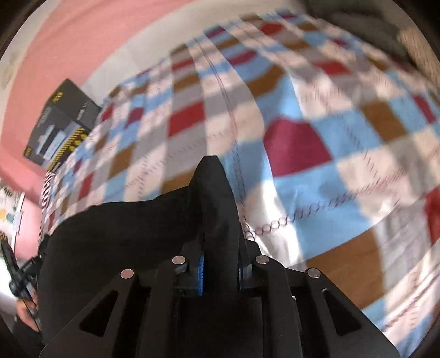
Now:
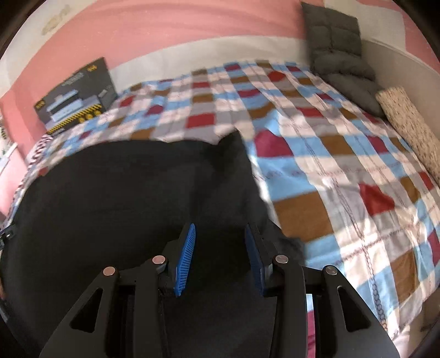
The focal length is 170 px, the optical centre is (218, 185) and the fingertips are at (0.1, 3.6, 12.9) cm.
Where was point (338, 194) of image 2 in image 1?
[400, 223]
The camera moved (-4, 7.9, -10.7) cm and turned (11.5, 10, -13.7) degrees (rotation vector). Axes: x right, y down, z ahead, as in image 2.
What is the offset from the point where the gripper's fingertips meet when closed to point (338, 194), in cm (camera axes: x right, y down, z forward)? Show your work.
Match in image 1: (400, 223)
Lens distortion: too large to triangulate
Depth ≈ 20.8 cm
Right of the camera ≈ 17.8 cm
Down from the camera ≈ 1.4 cm
From the fingertips = (right, down, depth) − fingertips = (17.8, 1.4, 20.8) − (0.1, 3.6, 12.9) = (17.7, -2.2, 7.9) cm
If I closed now, would that point be between the fingertips? no
